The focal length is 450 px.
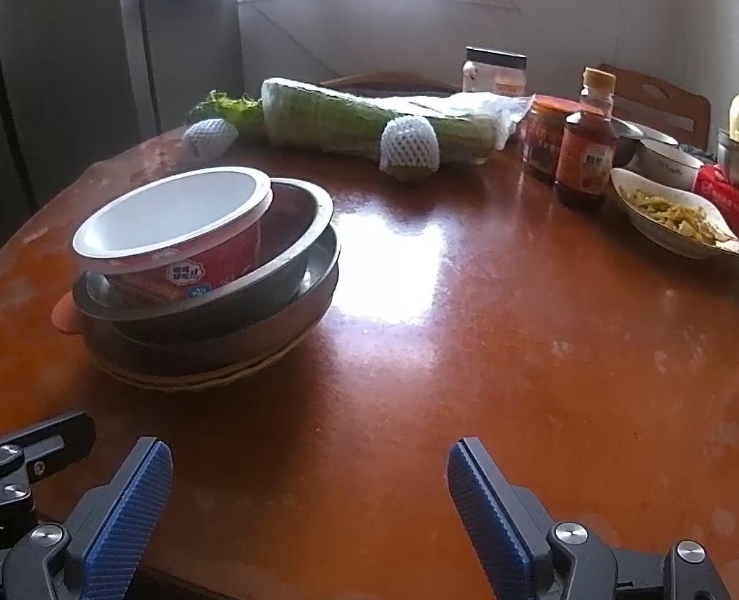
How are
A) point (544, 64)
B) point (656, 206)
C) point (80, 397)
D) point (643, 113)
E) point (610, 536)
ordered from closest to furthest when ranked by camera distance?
point (610, 536) → point (80, 397) → point (656, 206) → point (643, 113) → point (544, 64)

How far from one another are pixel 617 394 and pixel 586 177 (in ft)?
0.90

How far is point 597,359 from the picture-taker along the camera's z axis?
261mm

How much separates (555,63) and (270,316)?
147.3 centimetres

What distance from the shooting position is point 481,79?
590 millimetres

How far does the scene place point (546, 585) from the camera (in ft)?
0.21

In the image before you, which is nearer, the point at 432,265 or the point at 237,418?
the point at 237,418

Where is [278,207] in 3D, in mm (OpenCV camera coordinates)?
(-54, -56, 263)

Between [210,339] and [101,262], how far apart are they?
0.200ft

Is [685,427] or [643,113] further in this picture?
[643,113]

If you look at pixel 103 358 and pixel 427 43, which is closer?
pixel 103 358

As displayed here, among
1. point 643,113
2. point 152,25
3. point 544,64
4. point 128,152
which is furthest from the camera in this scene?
point 544,64

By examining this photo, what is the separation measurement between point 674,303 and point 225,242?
350 millimetres

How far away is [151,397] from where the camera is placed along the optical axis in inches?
8.60

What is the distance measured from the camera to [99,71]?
788mm

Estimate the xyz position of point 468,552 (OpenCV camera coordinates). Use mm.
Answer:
(45, 105, 163)

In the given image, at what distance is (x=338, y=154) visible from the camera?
523 millimetres

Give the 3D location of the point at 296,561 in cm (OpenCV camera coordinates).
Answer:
(-2.7, 10.5, 15.7)

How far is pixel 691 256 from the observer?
0.38m

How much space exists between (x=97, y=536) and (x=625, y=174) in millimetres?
584

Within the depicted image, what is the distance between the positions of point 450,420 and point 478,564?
7.8 cm

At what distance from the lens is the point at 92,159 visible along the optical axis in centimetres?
93.0

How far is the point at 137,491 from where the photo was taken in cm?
8.4
